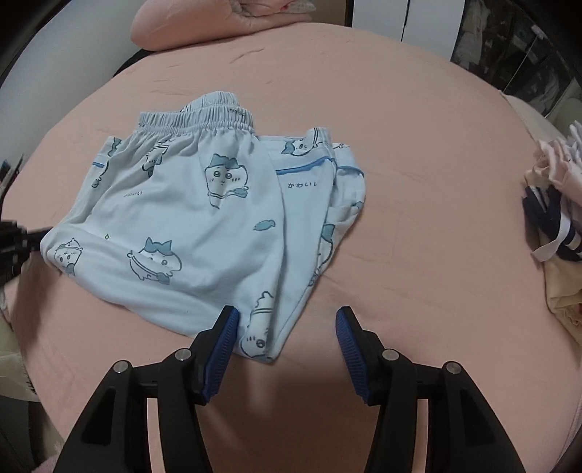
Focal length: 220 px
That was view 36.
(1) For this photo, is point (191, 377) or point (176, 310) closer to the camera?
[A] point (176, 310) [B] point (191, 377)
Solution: [B] point (191, 377)
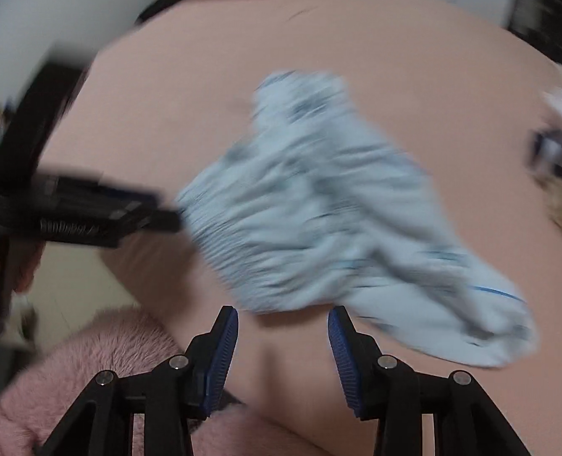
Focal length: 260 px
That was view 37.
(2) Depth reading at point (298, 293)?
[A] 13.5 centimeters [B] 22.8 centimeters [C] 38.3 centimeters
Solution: [A] 13.5 centimeters
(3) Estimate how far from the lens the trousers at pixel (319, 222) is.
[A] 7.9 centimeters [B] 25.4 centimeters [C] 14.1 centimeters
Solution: [C] 14.1 centimeters
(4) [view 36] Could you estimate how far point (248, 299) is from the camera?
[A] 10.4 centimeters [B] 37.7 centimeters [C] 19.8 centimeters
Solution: [A] 10.4 centimeters
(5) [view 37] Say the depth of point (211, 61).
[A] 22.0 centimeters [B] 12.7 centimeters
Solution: [A] 22.0 centimeters
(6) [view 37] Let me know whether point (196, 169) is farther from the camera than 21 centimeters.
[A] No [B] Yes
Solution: [A] No
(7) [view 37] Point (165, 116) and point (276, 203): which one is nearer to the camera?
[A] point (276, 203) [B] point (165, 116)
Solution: [A] point (276, 203)
